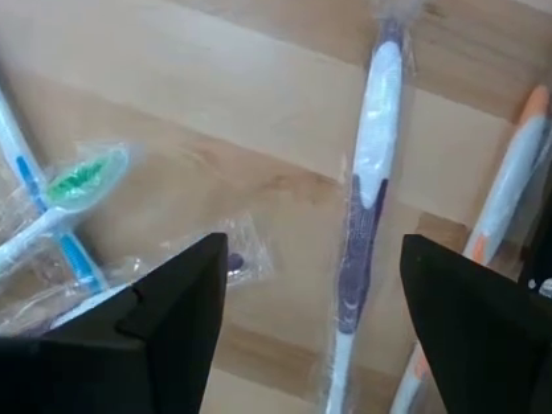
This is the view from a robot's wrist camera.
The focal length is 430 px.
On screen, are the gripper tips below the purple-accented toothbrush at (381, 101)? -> yes
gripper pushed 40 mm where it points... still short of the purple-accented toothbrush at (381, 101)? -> yes
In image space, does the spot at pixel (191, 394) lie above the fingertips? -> no
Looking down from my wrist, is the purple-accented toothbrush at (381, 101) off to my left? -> no
